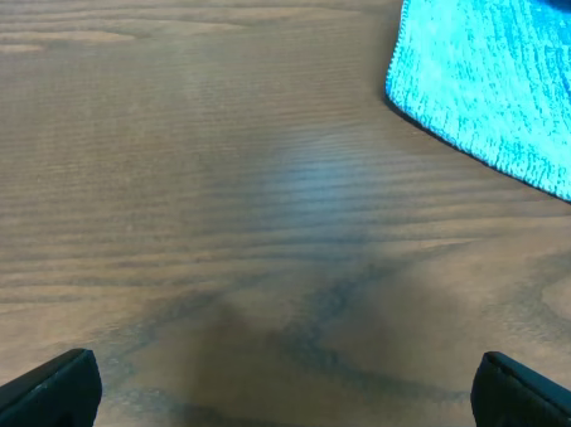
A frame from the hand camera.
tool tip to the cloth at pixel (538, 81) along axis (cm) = 20.1
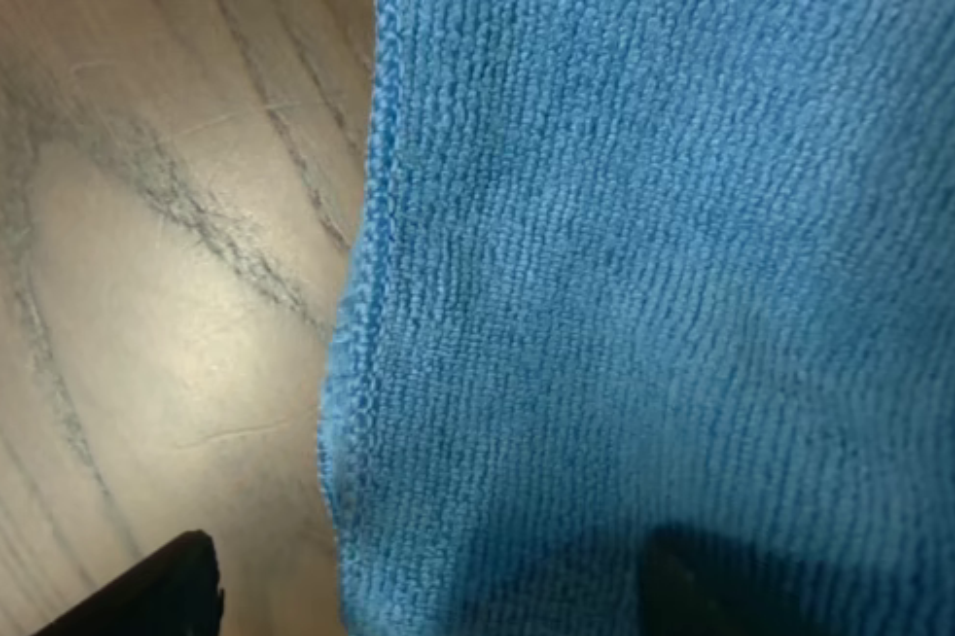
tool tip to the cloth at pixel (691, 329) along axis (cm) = 1.9
